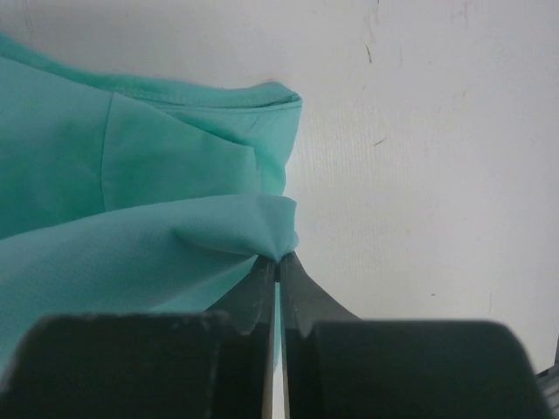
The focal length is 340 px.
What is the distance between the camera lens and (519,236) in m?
0.377

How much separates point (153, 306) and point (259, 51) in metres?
0.175

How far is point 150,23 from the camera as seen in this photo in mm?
205

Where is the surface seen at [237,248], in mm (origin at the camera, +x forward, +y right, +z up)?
(146, -19, -17)

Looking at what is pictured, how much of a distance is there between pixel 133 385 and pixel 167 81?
8.54 inches

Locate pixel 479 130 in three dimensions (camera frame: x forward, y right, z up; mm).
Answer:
(319, 186, 74)

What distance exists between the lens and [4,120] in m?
0.187

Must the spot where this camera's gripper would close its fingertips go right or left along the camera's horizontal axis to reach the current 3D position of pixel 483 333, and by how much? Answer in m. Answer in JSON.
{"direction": "right", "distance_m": 0.020}

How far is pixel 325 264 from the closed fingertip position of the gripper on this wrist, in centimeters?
15.0

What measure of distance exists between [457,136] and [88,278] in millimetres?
310

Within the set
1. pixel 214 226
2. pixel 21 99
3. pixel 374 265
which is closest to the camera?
pixel 214 226

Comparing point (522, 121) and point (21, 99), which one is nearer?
point (21, 99)

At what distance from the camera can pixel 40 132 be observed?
0.196 m

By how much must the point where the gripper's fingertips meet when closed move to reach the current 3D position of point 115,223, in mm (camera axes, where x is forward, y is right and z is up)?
(8, -76, 11)

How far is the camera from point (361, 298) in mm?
315

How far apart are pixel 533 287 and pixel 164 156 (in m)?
0.447

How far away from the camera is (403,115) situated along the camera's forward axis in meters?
0.285

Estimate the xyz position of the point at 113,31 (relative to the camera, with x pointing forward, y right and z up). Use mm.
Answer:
(201, -100, 105)

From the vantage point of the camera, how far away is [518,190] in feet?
1.178

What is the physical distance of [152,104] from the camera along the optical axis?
8.52 inches

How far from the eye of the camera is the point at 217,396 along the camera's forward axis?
0.033 metres

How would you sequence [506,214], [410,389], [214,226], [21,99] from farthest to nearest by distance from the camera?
1. [506,214]
2. [21,99]
3. [214,226]
4. [410,389]

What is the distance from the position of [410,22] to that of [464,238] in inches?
8.30

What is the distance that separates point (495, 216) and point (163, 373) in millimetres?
400

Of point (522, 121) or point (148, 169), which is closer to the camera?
point (148, 169)

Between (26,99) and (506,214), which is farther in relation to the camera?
(506,214)

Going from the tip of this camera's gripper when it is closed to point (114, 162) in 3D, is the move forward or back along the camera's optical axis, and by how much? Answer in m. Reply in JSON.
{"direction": "forward", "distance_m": 0.065}
